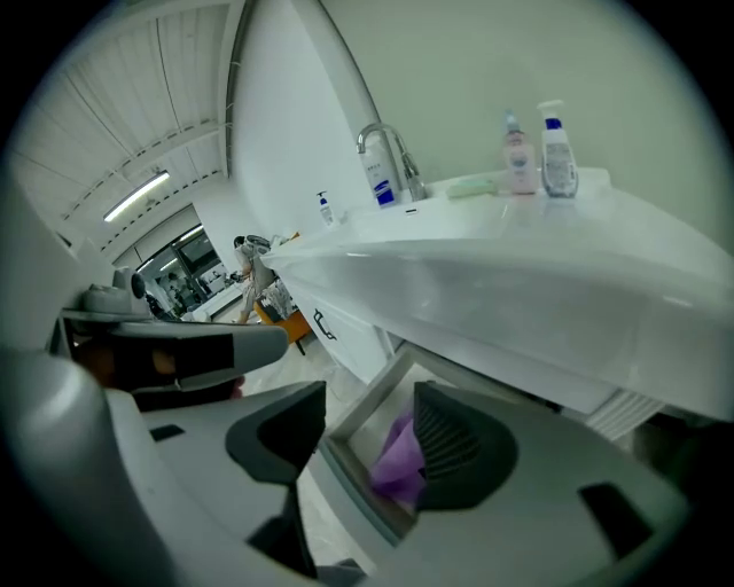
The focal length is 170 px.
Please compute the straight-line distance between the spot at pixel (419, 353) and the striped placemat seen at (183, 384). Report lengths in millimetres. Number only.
Striped placemat not found
